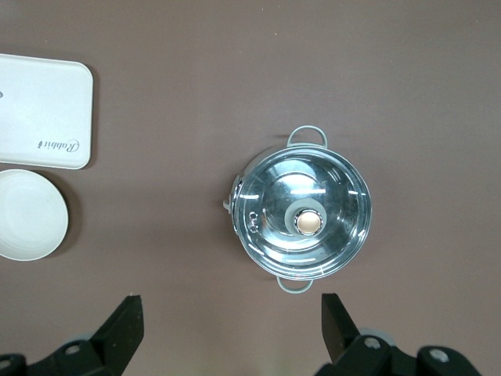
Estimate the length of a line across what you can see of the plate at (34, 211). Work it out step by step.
True span ≈ 19.1 cm
Edge pixels: (34, 172), (34, 259)
Apparent span = 259 − 172 = 87 px
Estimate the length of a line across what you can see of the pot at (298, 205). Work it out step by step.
True span ≈ 24.0 cm
Edge pixels: (249, 256), (352, 165)
Apparent span = √((352 − 249)² + (256 − 165)²) = 137 px
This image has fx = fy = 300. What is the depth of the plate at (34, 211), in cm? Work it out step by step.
Distance = focal length × true span ÷ apparent span = 300 × 19.1 ÷ 87 = 65.9 cm
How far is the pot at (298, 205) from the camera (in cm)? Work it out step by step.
Distance = focal length × true span ÷ apparent span = 300 × 24.0 ÷ 137 = 52.6 cm
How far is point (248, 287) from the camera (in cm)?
68.7
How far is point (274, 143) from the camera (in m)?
0.648
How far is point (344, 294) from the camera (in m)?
0.691
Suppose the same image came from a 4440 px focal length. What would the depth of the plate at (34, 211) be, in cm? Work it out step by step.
Distance = focal length × true span ÷ apparent span = 4440 × 19.1 ÷ 87 = 974.8 cm
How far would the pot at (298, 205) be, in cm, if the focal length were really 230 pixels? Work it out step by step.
Distance = focal length × true span ÷ apparent span = 230 × 24.0 ÷ 137 = 40.3 cm
